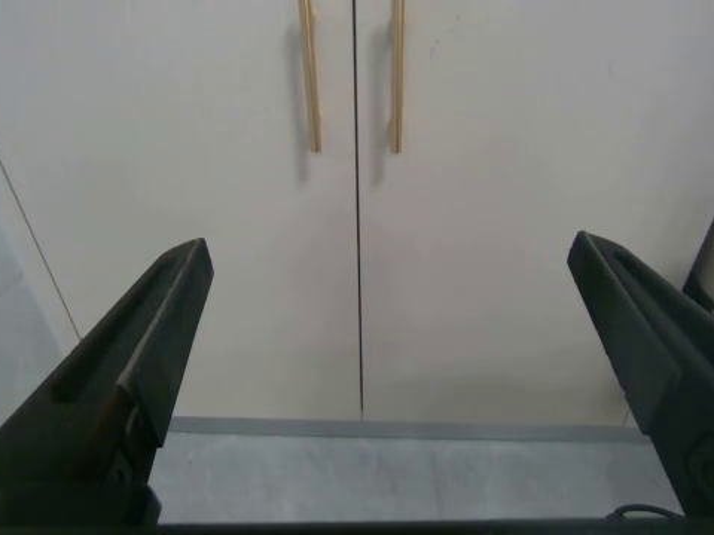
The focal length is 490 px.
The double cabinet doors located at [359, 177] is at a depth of 50.3cm.
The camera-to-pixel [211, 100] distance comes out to 46.3cm.
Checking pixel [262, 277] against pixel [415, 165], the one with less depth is pixel [415, 165].
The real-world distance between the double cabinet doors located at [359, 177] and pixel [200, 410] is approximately 44.6cm.
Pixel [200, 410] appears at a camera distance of 72.2cm.
